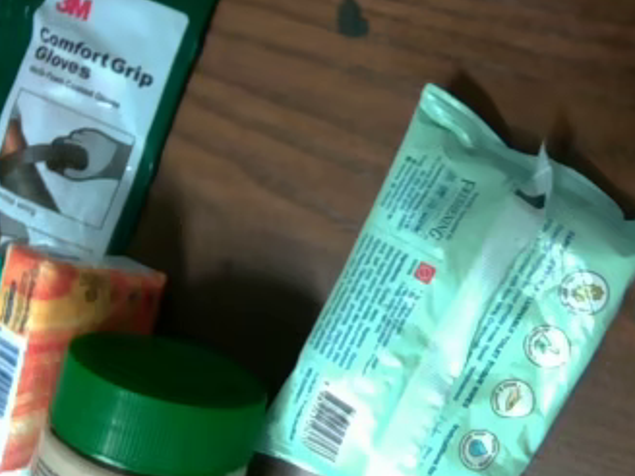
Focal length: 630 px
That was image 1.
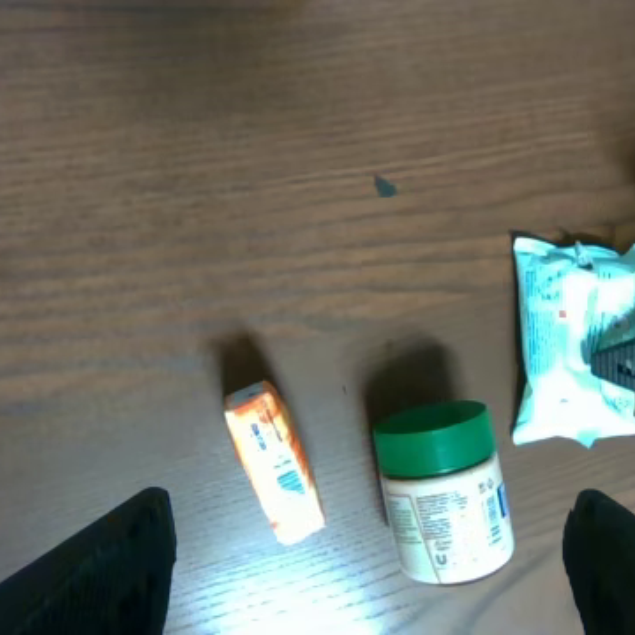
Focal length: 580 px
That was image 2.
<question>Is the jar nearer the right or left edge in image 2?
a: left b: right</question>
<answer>b</answer>
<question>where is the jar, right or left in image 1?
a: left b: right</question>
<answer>a</answer>
